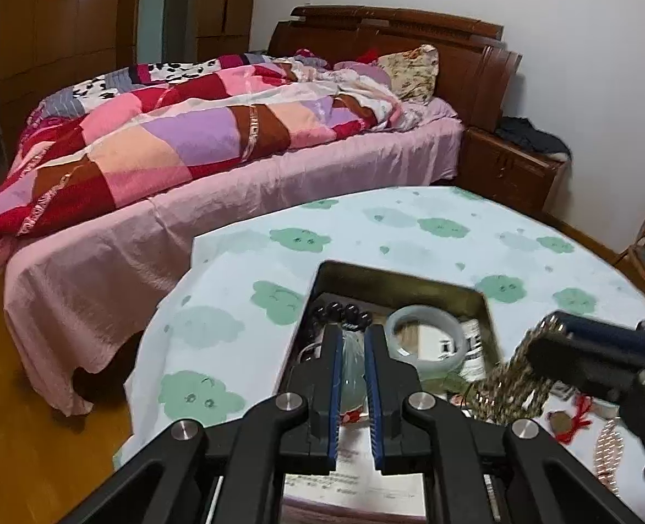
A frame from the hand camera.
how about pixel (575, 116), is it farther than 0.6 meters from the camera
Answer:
Yes
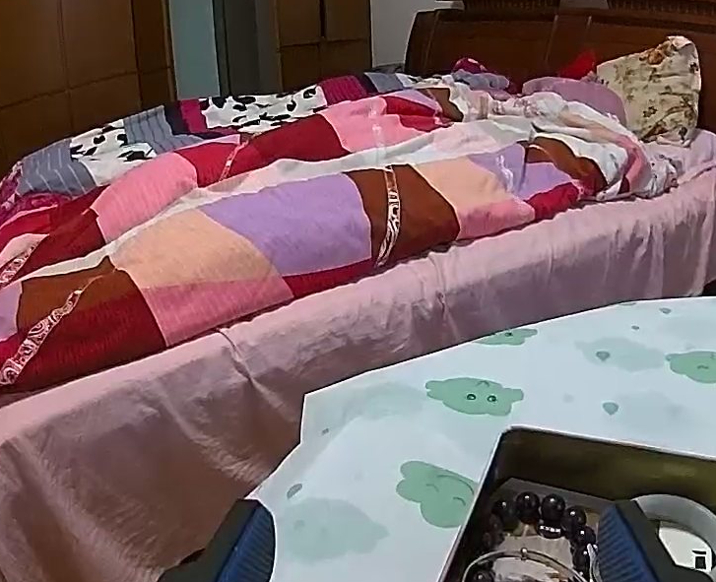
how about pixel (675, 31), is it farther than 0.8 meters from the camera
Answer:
Yes
